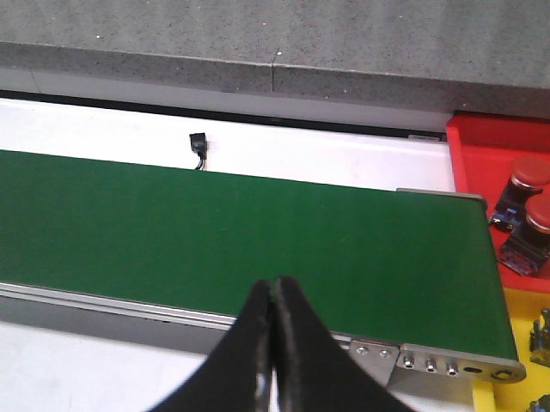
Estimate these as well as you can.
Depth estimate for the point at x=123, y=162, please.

42.6 cm

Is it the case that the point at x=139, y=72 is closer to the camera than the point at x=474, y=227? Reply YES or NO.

NO

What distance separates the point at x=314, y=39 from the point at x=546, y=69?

27.0 cm

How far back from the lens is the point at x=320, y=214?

37.2 cm

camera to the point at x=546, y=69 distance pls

48.3 cm

